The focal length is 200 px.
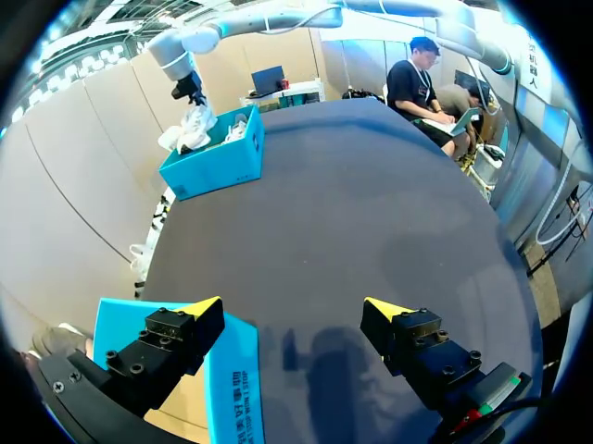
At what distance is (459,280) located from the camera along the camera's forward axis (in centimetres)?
26.7

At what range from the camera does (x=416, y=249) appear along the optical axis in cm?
33.2

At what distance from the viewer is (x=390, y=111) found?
75.7cm

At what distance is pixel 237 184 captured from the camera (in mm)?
565

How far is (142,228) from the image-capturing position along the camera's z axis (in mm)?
1524

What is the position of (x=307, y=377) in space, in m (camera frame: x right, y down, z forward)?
(0.020, 0.233, 0.236)

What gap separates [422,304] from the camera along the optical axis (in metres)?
0.265

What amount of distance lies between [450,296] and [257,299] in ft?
1.188

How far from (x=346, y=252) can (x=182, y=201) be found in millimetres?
541

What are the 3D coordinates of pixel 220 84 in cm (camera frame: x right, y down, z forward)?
(-97.6, -189.1, 196.1)

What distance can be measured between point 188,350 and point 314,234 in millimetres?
353

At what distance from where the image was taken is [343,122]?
2.357ft

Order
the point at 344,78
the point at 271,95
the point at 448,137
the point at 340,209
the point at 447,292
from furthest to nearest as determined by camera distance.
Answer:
the point at 344,78
the point at 271,95
the point at 448,137
the point at 340,209
the point at 447,292

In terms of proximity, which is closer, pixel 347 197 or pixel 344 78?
pixel 347 197

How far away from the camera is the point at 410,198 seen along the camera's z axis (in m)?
0.411

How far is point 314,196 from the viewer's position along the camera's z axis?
47.0 cm

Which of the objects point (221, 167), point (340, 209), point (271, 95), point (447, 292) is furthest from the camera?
point (271, 95)

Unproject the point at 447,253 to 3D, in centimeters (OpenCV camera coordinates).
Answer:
(30.9, 5.5, 30.6)

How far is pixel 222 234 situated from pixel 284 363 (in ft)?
1.048

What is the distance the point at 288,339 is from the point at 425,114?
5.026 ft

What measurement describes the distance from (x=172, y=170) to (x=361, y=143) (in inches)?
24.00

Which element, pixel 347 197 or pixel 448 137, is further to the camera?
pixel 448 137

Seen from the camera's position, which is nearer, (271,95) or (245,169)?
(245,169)
